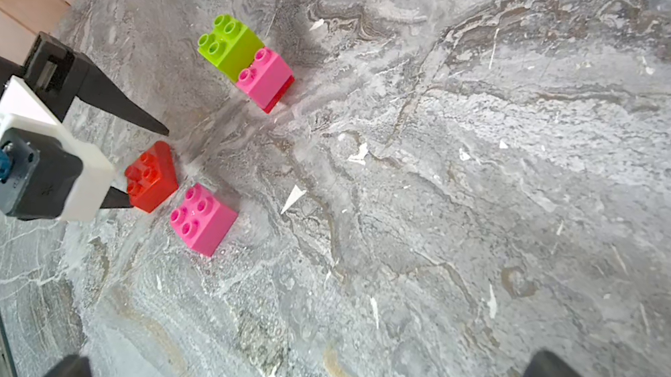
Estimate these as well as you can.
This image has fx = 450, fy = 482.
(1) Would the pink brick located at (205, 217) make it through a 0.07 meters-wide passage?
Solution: Yes.
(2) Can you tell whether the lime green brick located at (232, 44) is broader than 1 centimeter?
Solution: Yes.
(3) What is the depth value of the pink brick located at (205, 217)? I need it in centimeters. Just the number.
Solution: 29.0
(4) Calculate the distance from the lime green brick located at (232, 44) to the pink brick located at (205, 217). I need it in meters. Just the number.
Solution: 0.106
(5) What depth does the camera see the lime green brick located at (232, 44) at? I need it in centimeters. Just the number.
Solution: 29.5
